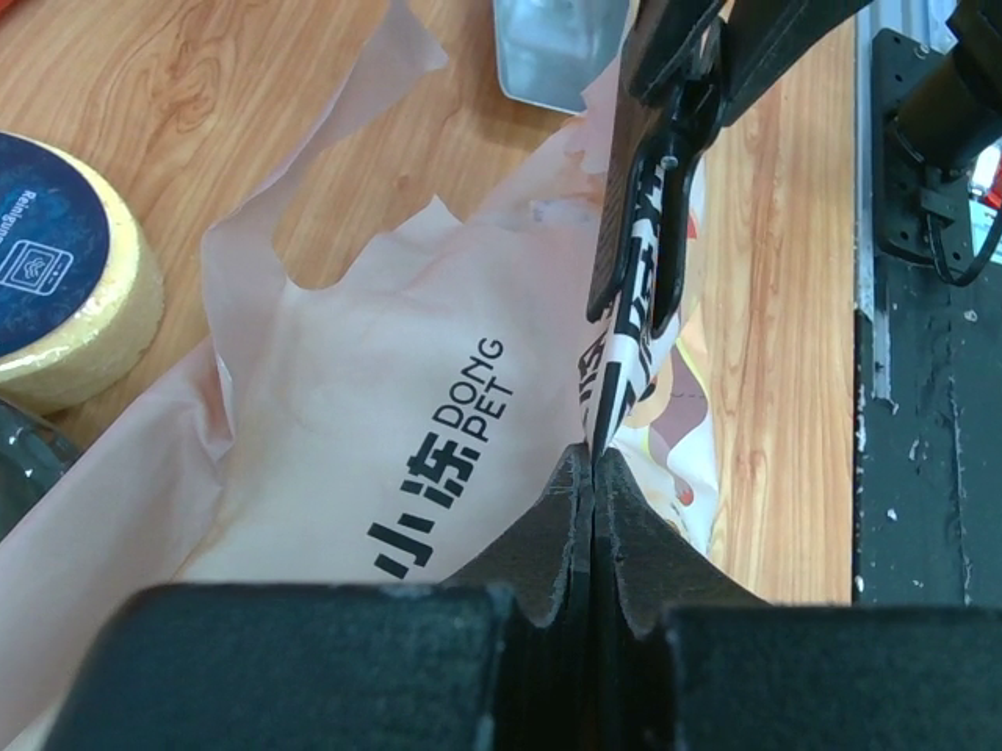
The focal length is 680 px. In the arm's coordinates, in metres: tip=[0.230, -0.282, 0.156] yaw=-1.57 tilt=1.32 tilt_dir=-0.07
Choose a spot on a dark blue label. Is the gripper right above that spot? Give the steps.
Dark blue label: at (18, 238)
Going straight down, the gripper lands at: (593, 461)
Offset right in the image ≈ -0.178 m
Offset up in the image ≈ 0.093 m
Image right, in the arm's axes = (cos(yaw), sin(yaw)) = (cos(-1.57), sin(-1.57)) = (0.001, -1.000)
Image up, in the arm's axes = (-sin(yaw), cos(yaw)) = (1.000, 0.001)
Move = offset right · image right + offset up · image up = -0.178 · (0.001, -1.000) + 0.093 · (1.000, 0.001) = (0.093, 0.178) m
New position = tip + move = (0.230, -0.282) + (0.093, 0.178) = (0.323, -0.104) m
Distance to move = √(0.093² + 0.178²) = 0.201 m
Lined up (within 0.02 m)? 0.201 ≥ 0.02, so no
